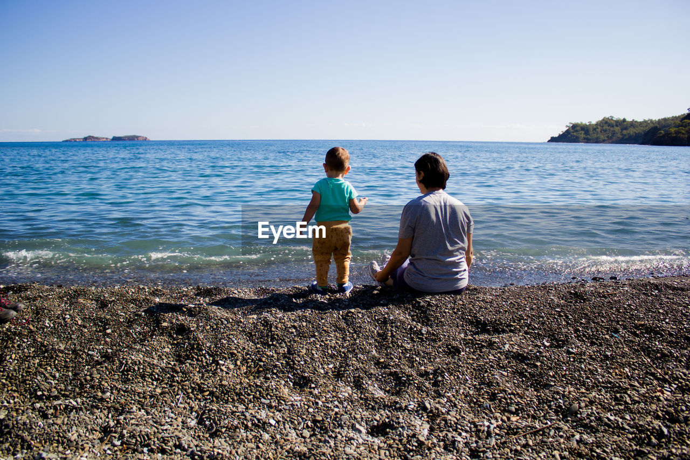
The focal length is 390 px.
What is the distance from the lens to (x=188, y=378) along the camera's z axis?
10.2 ft

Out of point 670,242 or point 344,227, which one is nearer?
point 344,227

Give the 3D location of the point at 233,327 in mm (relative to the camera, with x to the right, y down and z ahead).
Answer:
(-1083, 944, 3836)

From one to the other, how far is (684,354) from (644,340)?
296mm

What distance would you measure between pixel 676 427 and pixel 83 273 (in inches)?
322

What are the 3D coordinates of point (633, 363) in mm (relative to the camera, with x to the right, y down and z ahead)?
(2497, 1152, 3412)

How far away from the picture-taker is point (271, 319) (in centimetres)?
400

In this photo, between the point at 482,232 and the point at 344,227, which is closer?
the point at 344,227

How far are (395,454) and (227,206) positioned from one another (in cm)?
1188

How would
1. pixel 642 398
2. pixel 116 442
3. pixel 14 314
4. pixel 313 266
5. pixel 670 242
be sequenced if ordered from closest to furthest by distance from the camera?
pixel 116 442
pixel 642 398
pixel 14 314
pixel 313 266
pixel 670 242

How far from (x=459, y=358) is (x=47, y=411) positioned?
3.11 m

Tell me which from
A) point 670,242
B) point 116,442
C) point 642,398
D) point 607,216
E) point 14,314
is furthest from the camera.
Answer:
point 607,216

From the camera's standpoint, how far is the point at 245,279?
6805mm

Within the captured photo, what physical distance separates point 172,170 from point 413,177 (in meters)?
16.9

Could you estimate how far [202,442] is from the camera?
2.47 meters

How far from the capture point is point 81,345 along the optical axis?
3.44 meters

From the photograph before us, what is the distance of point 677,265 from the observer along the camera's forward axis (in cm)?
754

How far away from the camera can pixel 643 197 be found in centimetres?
1617

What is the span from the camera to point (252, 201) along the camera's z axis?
1456 cm

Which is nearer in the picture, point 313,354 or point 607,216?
point 313,354

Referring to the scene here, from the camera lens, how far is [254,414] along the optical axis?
274 cm

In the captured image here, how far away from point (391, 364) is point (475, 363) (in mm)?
714

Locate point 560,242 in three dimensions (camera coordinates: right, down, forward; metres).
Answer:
(4.99, 0.29, 9.13)
